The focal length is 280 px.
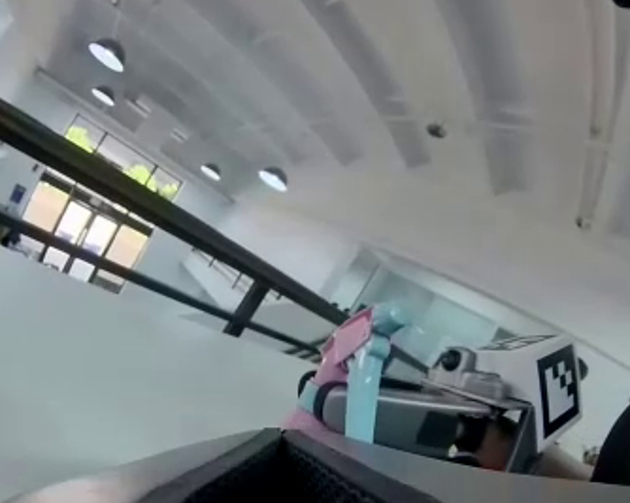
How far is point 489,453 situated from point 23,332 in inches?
21.64

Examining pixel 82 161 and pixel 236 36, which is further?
pixel 236 36

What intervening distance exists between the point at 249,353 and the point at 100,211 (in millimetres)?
6294

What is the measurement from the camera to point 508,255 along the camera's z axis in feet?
11.970

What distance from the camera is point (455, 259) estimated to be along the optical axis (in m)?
4.021

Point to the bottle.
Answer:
(348,364)

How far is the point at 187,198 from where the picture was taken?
21.825 ft

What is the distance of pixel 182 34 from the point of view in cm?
378.1

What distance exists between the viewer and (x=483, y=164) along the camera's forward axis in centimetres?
377.2

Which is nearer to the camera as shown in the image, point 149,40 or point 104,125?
point 149,40

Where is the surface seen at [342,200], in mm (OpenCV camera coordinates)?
(519, -961, 5437)

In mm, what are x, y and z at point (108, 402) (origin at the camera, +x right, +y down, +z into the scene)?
(-281, 203, 293)

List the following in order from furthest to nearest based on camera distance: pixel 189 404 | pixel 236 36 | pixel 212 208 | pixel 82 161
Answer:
pixel 212 208 > pixel 236 36 > pixel 82 161 > pixel 189 404

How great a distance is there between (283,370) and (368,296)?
5.145m

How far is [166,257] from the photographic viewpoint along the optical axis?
239.38 inches

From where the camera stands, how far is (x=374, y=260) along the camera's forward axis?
597.1cm

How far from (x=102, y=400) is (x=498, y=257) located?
444.3 centimetres

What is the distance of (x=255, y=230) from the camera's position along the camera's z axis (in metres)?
6.446
